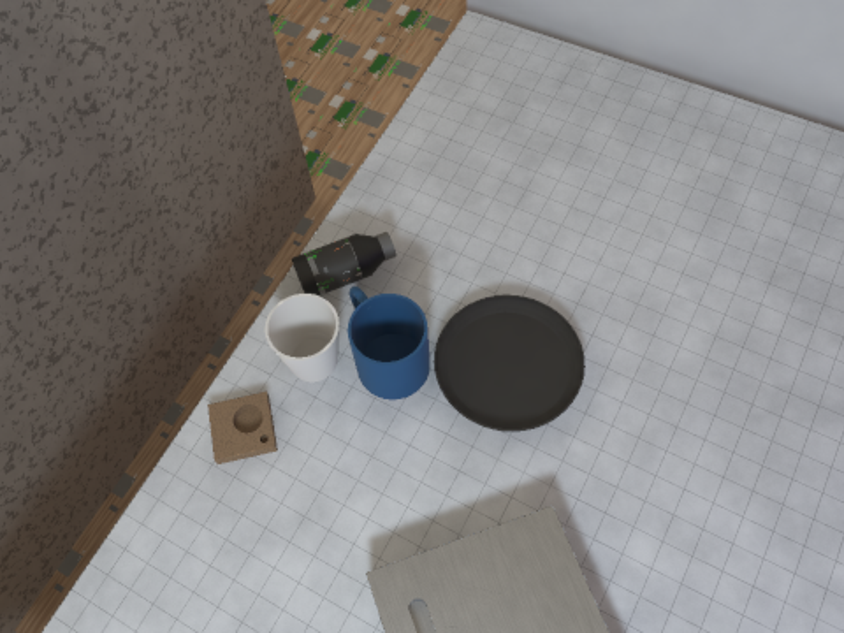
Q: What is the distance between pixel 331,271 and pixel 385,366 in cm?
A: 14.9 centimetres
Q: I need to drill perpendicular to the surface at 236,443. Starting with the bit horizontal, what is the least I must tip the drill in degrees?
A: 89°
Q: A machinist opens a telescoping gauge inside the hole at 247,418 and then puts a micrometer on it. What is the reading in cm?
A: 3.1 centimetres
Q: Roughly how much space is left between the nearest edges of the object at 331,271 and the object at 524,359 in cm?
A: 9.4 centimetres
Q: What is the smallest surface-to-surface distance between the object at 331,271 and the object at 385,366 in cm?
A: 3.0 centimetres
